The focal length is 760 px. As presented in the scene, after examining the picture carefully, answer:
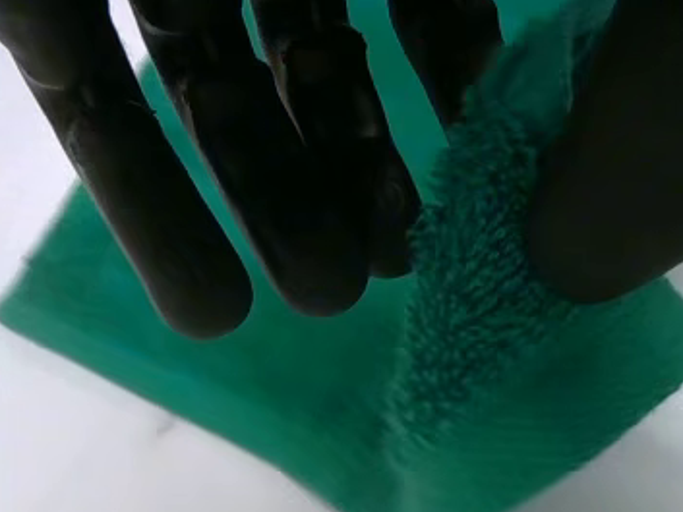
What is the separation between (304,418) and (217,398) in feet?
0.134

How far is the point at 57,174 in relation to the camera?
42.9 cm

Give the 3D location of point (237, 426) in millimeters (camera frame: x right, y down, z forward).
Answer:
(-39, 65, 288)

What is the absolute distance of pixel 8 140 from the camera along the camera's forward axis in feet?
1.555

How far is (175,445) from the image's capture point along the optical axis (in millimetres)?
302

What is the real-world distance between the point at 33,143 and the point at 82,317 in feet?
0.478

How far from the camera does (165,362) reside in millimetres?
321

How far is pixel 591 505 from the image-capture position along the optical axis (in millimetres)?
214

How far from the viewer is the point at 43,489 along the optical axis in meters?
0.324

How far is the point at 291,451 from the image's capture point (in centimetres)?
27.2

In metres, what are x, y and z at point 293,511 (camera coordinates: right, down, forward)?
(-0.017, 0.090, 0.263)

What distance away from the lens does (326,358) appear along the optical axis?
288mm

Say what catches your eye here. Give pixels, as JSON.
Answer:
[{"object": "towel", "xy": [482, 356]}]
